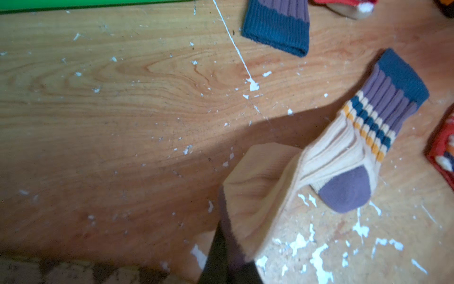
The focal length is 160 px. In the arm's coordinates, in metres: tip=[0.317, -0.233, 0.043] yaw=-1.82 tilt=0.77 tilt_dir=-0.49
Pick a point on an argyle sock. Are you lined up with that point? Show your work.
Argyle sock: at (276, 20)
Where the gripper would land if lowered straight down: (222, 219)
Error right in the picture ≈ 0.052 m
Error up in the picture ≈ 0.177 m
Picture right, in the arm's axes = (cos(yaw), sin(yaw)) = (cos(-1.82), sin(-1.82)) = (-0.247, -0.969)
Picture up, in the arm's axes = (-sin(yaw), cos(yaw)) = (0.969, -0.247)
Move = error right × picture right + error up × picture up = 0.052 × (-0.247, -0.969) + 0.177 × (0.969, -0.247) = (0.159, -0.094) m
Target = tip + move = (0.317, -0.233) + (0.159, -0.094) = (0.476, -0.327) m
Length of the move = √(0.159² + (-0.094)²) = 0.185 m
Lined up (within 0.02 m)? 0.185 ≥ 0.02, so no
